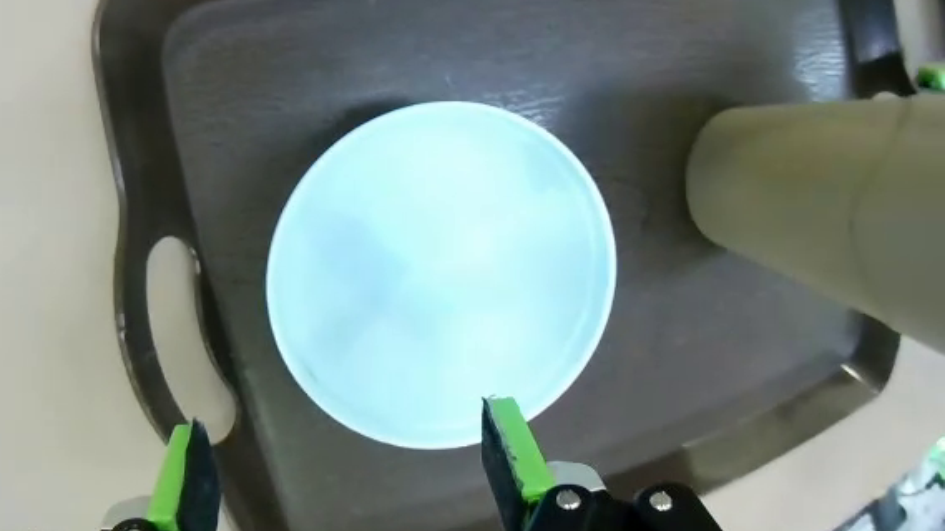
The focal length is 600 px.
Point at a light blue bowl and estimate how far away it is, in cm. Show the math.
Position in the image: (442, 269)
Opposite edges: (277, 348), (602, 200)
Span in the image = √((602 - 277)² + (348 - 200)²) = 357 px
Actual span ≈ 11.4 cm
Depth = focal length × actual span / span in the image = 600 × 11.4 / 357 = 19.2 cm
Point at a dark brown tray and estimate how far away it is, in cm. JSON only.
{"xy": [432, 9], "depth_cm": 22.4}
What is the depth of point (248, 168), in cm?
22.3
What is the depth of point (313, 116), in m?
0.224
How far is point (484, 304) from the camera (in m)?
0.205
